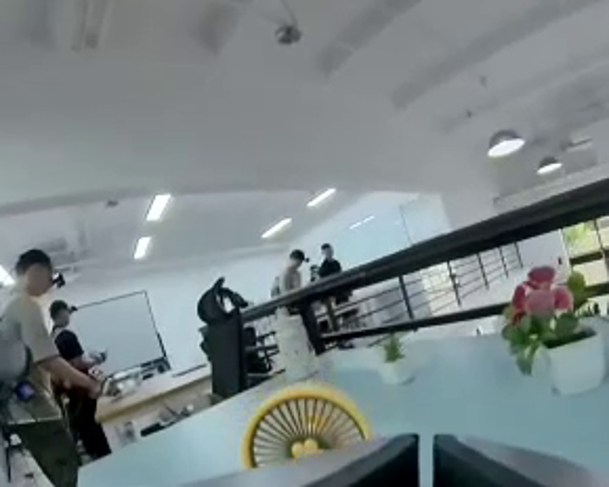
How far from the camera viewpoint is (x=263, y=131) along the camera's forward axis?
125.33 inches

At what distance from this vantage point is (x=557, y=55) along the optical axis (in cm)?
311.9

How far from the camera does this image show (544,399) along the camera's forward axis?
26.5 cm

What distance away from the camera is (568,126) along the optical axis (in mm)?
4054

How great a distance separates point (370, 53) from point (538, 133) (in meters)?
3.548

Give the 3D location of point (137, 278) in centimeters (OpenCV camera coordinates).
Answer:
(-268.8, 49.9, 524.5)

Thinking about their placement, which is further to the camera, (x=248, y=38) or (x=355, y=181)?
(x=355, y=181)

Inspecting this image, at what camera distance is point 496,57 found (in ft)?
11.023

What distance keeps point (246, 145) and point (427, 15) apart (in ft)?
7.667

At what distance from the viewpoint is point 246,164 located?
3.021 m

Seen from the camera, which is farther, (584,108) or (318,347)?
(584,108)

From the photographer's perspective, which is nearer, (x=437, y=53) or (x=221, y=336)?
(x=221, y=336)

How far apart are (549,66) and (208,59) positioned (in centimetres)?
434.2

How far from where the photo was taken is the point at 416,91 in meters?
4.120

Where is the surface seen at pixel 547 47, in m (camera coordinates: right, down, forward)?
(2.914, -2.782, 3.038)

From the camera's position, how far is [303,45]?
327.1cm

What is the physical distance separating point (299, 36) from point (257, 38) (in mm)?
1033
